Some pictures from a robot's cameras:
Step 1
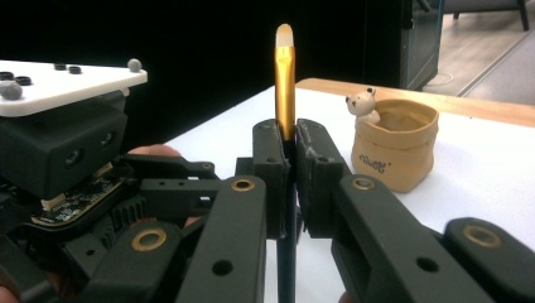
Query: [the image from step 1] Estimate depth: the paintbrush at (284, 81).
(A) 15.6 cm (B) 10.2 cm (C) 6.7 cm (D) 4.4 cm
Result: B
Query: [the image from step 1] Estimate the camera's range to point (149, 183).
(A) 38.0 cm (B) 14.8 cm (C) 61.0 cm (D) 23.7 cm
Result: B
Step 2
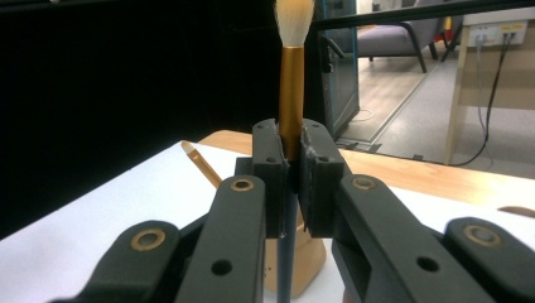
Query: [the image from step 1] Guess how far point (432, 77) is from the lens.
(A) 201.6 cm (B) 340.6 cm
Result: A
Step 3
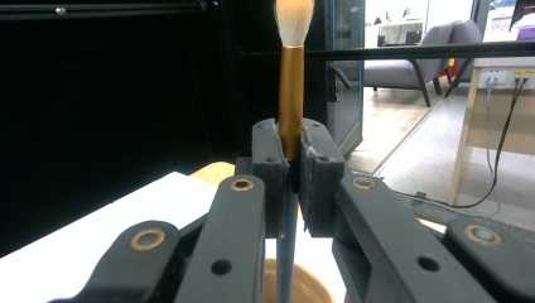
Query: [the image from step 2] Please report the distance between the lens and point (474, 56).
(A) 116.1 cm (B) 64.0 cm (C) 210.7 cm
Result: A
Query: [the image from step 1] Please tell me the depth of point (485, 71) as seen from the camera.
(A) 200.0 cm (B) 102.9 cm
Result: A
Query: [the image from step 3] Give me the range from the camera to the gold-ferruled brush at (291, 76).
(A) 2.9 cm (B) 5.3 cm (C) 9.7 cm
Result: C
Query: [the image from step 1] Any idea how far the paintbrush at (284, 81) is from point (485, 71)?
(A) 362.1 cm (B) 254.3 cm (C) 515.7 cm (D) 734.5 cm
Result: B
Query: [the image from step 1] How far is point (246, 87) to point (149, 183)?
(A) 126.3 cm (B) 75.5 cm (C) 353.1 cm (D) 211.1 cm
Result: A
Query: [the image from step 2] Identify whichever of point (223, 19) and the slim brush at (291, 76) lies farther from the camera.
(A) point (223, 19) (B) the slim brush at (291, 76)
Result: A
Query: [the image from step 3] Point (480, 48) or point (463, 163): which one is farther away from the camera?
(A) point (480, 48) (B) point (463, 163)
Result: B
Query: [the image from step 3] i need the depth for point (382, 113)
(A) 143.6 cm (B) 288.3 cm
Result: B
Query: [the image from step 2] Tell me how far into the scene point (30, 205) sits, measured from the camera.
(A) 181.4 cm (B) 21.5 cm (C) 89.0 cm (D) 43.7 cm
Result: C
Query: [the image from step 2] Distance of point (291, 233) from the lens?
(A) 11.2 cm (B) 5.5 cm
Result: A
